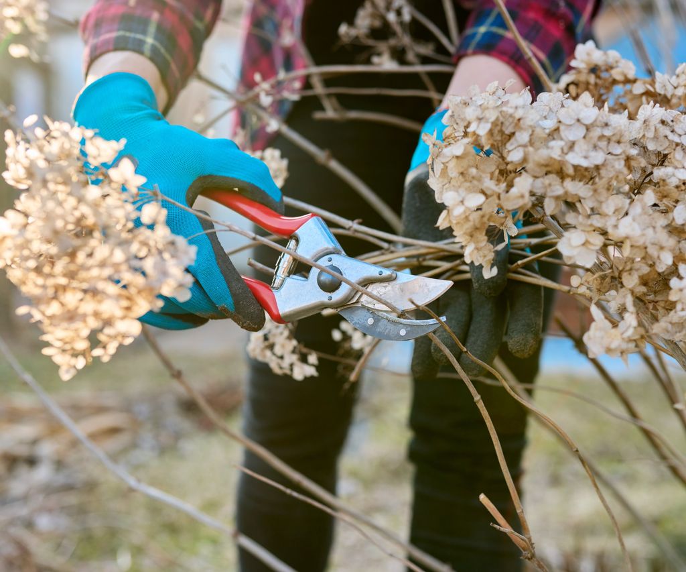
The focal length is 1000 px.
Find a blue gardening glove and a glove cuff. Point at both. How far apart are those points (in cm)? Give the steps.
Blue gardening glove: pixel (476, 295), depth ≈ 72.2 cm
Glove cuff: pixel (113, 98), depth ≈ 76.1 cm
Gap across the image ≈ 30.8 cm
Depth gap = 76.1 - 72.2 = 3.9 cm
Distance = √(gap across the image² + depth gap²) = √(30.8² + 3.9²) = 31.0 cm
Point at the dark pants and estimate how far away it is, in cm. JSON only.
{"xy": [327, 406], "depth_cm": 106.3}
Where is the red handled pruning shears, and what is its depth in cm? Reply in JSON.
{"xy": [327, 286], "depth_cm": 70.9}
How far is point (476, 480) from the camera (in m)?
0.951
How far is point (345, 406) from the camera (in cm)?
108.6
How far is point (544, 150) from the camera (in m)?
0.588
